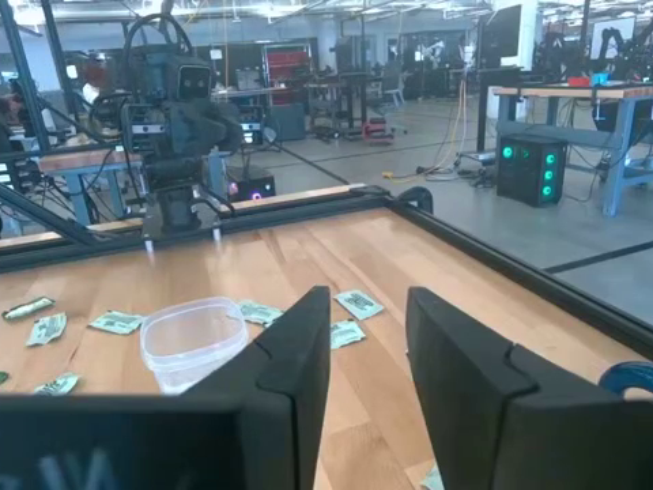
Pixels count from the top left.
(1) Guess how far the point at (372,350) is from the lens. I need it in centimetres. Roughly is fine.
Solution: 41cm
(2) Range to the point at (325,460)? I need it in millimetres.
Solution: 296mm
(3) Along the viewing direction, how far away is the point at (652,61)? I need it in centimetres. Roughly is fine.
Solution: 264cm
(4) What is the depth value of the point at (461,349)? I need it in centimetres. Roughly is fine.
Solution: 7cm
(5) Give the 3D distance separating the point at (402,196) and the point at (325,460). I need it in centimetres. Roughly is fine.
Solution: 55cm
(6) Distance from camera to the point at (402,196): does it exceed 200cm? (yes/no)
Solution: No
